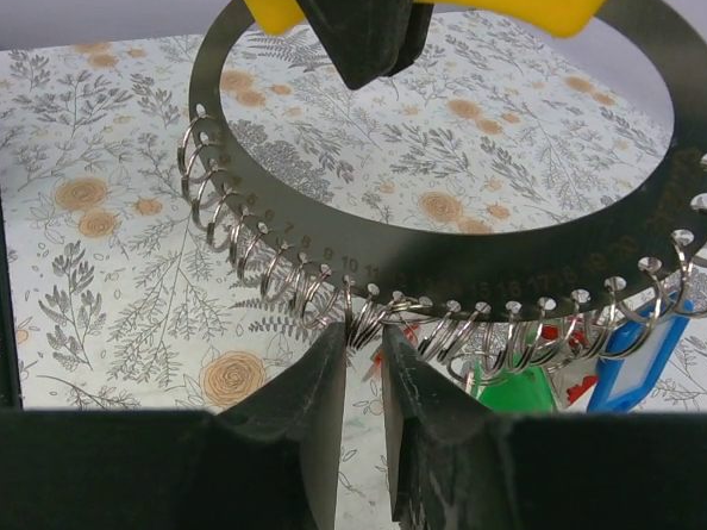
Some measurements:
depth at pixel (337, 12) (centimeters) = 9.4
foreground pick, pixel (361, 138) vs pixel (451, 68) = pixel (361, 138)
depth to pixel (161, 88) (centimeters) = 49.6
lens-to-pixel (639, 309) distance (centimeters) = 10.6
